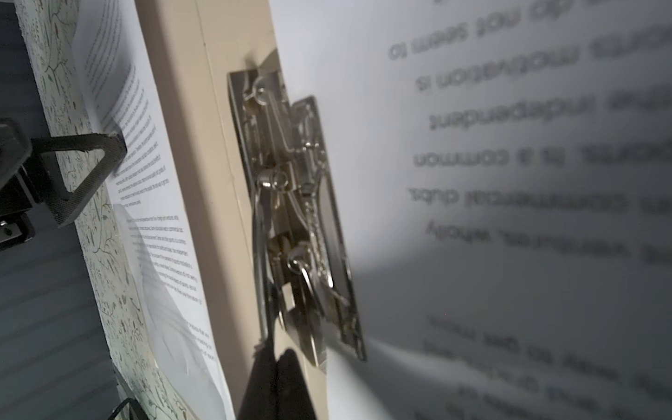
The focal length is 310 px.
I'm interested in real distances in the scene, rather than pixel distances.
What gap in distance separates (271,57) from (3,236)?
227 millimetres

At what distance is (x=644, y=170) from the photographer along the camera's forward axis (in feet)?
0.163

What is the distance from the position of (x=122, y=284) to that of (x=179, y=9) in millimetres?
336

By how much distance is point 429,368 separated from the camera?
8.0 centimetres

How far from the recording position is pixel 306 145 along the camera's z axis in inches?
3.26

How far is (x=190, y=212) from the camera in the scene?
0.141 metres

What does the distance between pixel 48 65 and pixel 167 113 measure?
1.376 ft

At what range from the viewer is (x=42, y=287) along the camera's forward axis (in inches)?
20.72

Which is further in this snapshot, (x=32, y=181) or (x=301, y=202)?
(x=32, y=181)

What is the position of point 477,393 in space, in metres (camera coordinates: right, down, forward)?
(0.028, 0.036, 0.074)

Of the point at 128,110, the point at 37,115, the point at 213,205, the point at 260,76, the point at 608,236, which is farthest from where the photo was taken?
the point at 37,115

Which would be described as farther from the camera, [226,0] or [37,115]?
[37,115]

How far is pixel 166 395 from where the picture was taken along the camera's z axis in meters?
0.298

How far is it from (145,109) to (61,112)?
0.348 metres

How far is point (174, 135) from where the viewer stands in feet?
0.432

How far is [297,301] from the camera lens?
0.103 m

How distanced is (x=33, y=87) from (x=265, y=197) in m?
0.758

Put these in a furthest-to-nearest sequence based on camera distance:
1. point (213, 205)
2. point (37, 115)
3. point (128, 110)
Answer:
point (37, 115) > point (128, 110) > point (213, 205)

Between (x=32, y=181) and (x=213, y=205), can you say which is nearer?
(x=213, y=205)

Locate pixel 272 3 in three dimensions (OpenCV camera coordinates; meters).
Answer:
(-0.016, -0.048, 0.073)

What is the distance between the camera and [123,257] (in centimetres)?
29.6

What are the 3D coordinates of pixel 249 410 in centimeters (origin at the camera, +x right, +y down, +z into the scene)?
(-2.0, 4.1, 6.9)
